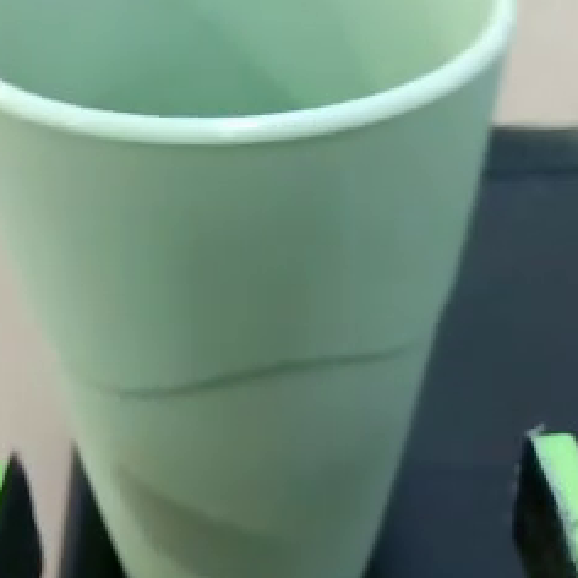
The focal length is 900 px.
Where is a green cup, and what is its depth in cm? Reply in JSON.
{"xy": [228, 82], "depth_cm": 18.0}
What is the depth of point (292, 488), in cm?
14.8
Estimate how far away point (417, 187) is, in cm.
11.0
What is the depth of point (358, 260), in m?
0.113
